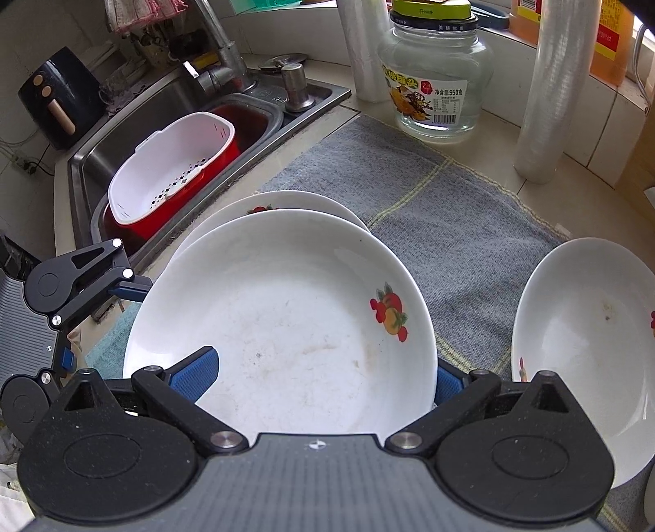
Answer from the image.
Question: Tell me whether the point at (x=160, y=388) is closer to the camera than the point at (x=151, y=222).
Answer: Yes.

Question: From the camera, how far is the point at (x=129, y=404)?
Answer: Approx. 3.1 inches.

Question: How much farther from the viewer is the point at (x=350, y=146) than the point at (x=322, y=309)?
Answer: Approx. 5.2 inches.

